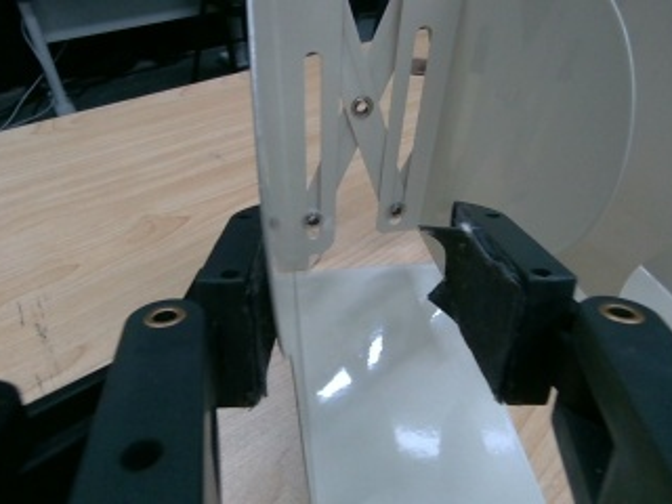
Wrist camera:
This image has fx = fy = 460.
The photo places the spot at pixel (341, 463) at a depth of 176 millimeters.
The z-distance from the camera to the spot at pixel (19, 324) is 219 millimeters.
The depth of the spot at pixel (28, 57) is 1602 millimeters.
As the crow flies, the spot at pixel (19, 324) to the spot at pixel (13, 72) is 1845 millimeters.
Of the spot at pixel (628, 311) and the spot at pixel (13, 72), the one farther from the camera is the spot at pixel (13, 72).
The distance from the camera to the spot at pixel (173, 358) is 63 millimeters.
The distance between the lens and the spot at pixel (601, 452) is 66 millimeters.
